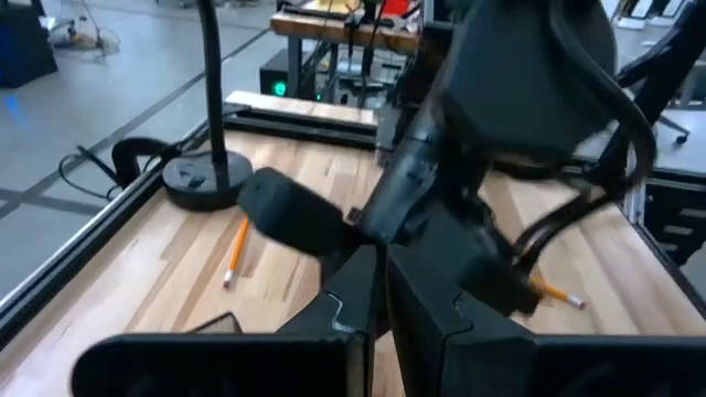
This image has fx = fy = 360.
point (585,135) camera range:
15 cm
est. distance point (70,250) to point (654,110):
84 cm
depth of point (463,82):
15 cm
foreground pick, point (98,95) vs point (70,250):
point (70,250)
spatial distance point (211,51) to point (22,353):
39 cm
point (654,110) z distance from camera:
56 cm
